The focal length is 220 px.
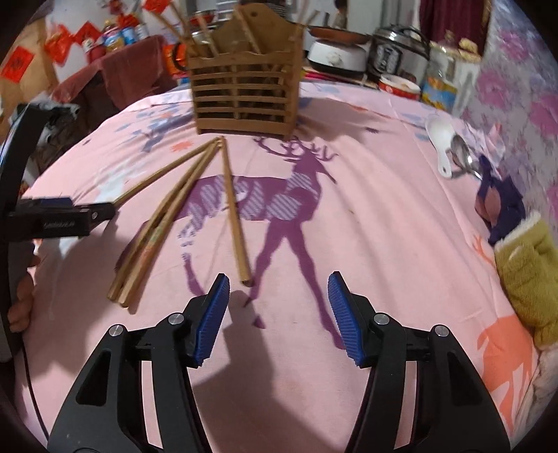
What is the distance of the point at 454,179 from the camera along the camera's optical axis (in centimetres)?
22.3

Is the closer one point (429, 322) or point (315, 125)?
point (429, 322)

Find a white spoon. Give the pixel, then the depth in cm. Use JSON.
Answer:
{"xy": [441, 139], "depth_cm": 28.7}

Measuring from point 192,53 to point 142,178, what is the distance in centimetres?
17.5

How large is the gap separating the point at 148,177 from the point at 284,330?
0.21 meters

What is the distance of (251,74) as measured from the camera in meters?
0.21

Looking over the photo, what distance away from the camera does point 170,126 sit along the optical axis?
11.77 inches

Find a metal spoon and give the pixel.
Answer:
[462, 153]

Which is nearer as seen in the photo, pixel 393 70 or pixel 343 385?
pixel 343 385

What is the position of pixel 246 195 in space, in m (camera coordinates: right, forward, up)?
(-0.030, 0.188, 0.024)

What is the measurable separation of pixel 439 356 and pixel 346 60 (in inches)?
32.52

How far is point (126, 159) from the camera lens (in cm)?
23.9

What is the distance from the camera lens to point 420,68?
50.7 centimetres

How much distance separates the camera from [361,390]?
8.5 cm

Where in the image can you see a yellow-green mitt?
[526,275]

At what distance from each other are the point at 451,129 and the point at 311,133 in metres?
0.29

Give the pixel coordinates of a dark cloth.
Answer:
[502, 202]

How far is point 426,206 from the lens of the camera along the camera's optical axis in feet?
0.58

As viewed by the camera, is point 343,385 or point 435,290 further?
point 435,290

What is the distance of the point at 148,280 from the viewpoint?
5.09 inches

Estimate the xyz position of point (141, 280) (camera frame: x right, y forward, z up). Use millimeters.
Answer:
(-101, 128, -42)
